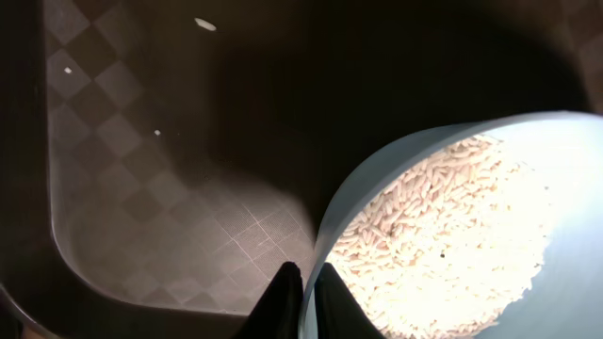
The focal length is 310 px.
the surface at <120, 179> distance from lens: 0.112 m
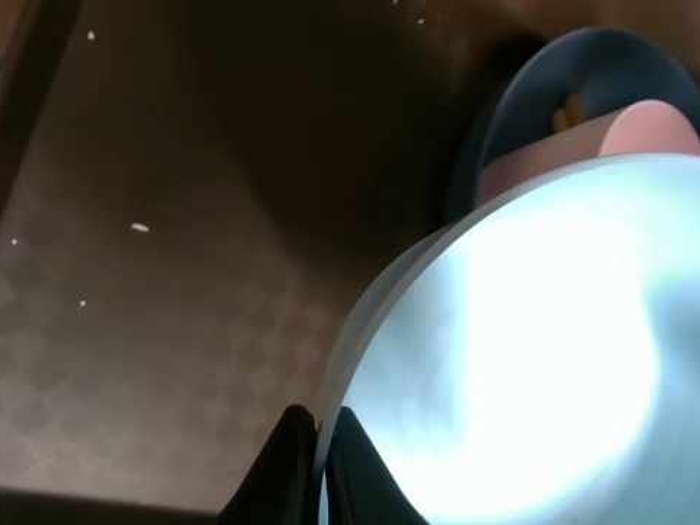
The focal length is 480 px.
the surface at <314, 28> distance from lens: 0.221 m
